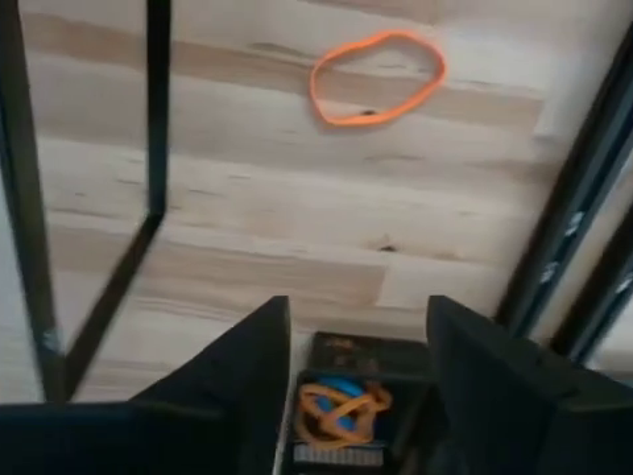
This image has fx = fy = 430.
Find the depth of the spot at (331, 174). -> 24.7 cm.
How far away does the spot at (371, 181) sit from the point where this was shot? -> 25.0 cm.
Has the spot at (231, 151) got more than 20 cm of space between it and the camera? Return a boolean. -> True
